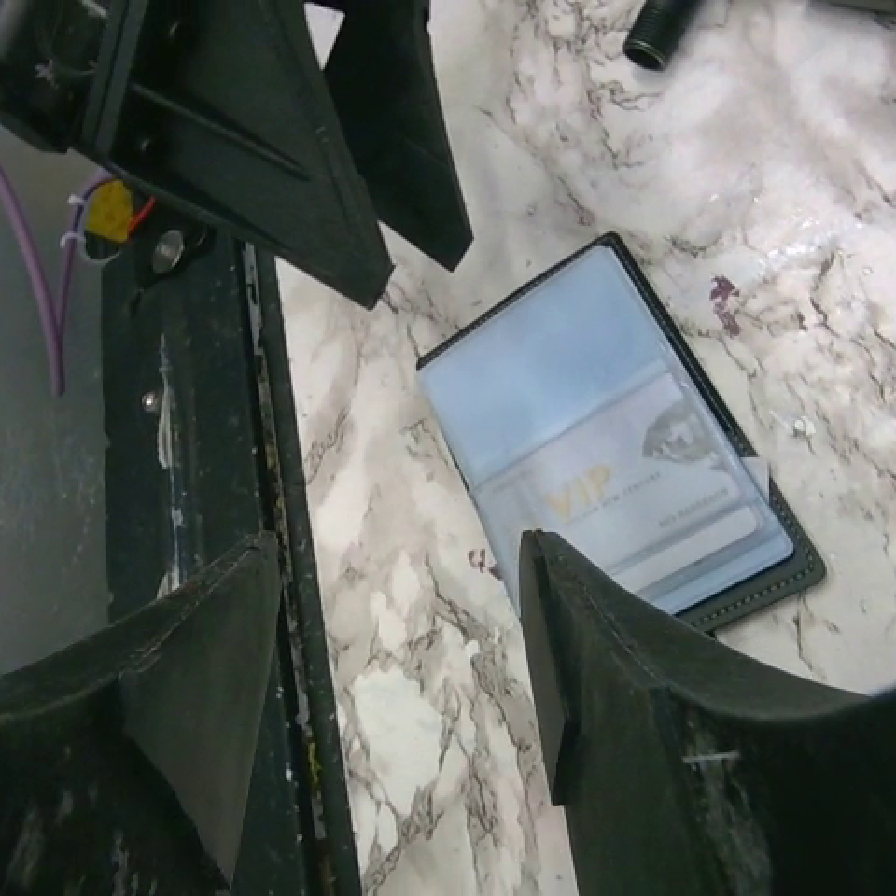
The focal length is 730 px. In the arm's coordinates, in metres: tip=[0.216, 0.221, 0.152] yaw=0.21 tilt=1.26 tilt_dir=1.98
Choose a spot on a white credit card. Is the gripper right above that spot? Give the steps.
White credit card: at (631, 484)
Going straight down, the gripper lands at: (623, 614)
Gap right in the image ~ 0.011 m
Gap up in the image ~ 0.044 m
Image right, in the arm's axes = (cos(yaw), sin(yaw)) = (cos(0.21), sin(0.21)) = (0.978, 0.208)
Image up, in the arm's axes = (-sin(yaw), cos(yaw)) = (-0.208, 0.978)
Move = gap right * image right + gap up * image up = 0.011 * (0.978, 0.208) + 0.044 * (-0.208, 0.978) = (0.002, 0.045) m
Target = tip + move = (0.216, 0.221) + (0.002, 0.045) = (0.218, 0.266) m
Length of the move = sqrt(0.002**2 + 0.045**2) = 0.045 m
Lined up (within 0.02 m)? 0.045 >= 0.02, so no
